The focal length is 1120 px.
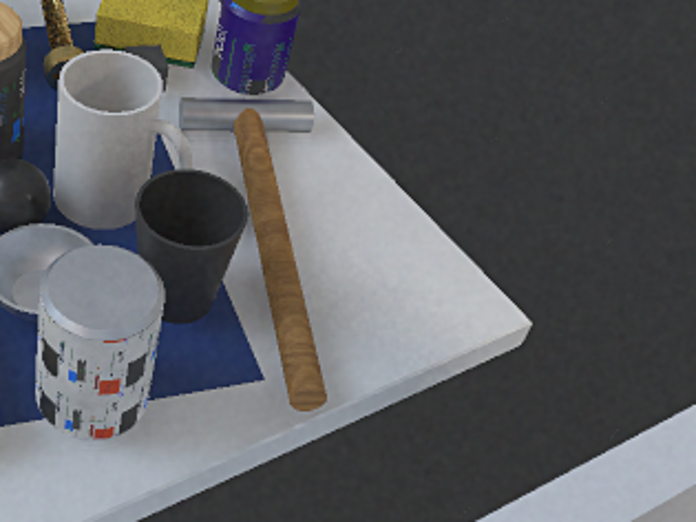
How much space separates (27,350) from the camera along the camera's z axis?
733 mm

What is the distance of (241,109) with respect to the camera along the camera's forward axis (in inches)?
36.05

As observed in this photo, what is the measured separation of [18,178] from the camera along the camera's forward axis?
763 mm

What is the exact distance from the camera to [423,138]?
7.008 ft

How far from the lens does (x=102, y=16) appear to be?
37.07 inches

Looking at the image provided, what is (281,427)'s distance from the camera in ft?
2.43
